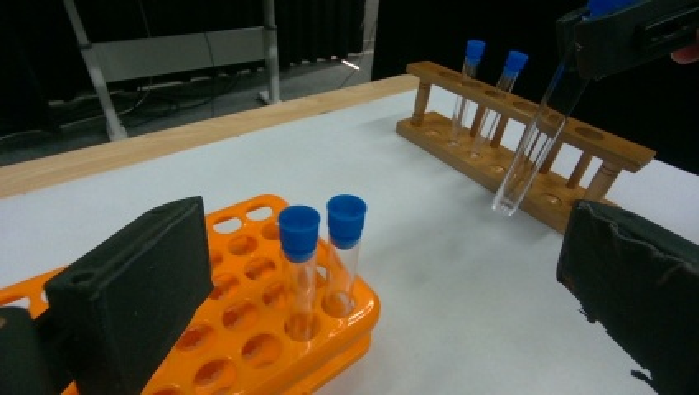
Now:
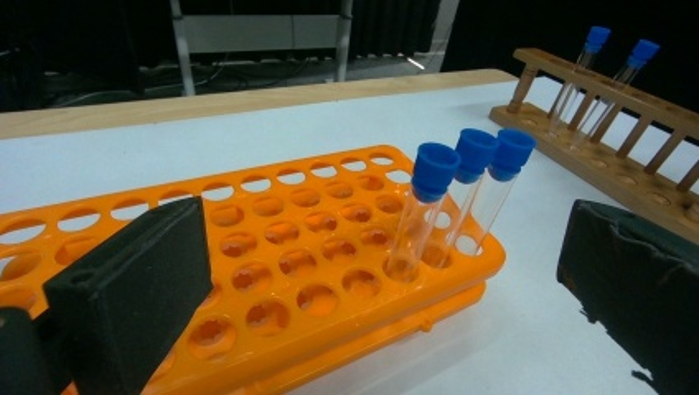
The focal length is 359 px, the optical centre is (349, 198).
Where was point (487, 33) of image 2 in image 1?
[408, 32]
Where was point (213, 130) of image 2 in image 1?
[95, 193]
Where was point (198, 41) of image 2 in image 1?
[114, 69]
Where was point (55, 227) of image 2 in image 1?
out of view
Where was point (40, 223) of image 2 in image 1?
out of view
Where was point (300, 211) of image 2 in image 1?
hidden
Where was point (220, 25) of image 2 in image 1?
[135, 50]
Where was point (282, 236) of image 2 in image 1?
hidden
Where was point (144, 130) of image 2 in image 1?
[9, 206]
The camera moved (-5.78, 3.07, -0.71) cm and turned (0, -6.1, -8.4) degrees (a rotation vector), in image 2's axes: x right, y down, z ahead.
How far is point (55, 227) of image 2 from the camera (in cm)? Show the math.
In image 1: out of view, so can't triangulate
Depth by eye ≈ 17.2 cm
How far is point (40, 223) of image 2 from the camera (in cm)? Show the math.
In image 1: out of view, so can't triangulate
Depth by eye ≈ 17.5 cm
